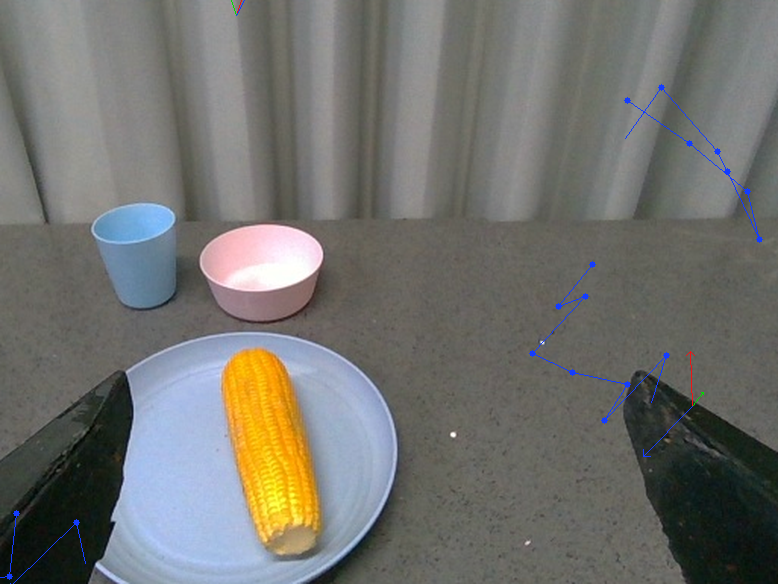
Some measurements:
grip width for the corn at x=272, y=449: 5 centimetres
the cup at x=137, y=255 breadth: 7 centimetres
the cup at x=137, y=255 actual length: 11 centimetres
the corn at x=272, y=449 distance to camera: 38 centimetres
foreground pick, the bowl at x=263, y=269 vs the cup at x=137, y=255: The cup
